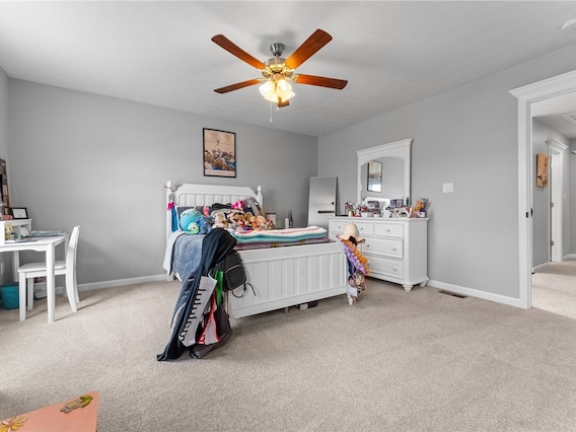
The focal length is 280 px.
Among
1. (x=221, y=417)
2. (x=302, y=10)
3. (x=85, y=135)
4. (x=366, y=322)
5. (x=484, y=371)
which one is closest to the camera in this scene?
(x=221, y=417)

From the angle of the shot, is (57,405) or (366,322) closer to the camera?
(57,405)

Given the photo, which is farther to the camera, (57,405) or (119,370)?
(119,370)

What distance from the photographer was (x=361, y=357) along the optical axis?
6.59ft

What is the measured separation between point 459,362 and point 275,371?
50.3 inches

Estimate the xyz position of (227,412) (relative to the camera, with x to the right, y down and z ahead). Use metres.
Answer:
(-0.32, 1.04, 1.48)

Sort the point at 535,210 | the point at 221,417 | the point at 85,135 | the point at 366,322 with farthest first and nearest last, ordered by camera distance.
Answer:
the point at 535,210, the point at 85,135, the point at 366,322, the point at 221,417

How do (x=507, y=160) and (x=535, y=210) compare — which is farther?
(x=535, y=210)

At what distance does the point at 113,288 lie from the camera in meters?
3.85

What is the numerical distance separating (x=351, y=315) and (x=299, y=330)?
621 mm

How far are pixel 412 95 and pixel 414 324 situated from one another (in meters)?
3.00

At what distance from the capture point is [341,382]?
5.64 feet

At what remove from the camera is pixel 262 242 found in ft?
8.94

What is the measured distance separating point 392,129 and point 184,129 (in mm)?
3336

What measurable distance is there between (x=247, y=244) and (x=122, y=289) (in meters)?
2.30

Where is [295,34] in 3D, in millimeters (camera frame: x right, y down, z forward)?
(67, -1624, 2508)

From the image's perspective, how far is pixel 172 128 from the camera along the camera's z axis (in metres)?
4.38

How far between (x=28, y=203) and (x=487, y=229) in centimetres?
565

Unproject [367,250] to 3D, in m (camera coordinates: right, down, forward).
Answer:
(1.20, 0.53, 4.23)

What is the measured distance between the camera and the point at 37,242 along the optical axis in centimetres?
256

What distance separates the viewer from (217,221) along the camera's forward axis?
3459 mm

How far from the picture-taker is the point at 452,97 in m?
3.68

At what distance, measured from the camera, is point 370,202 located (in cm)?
481
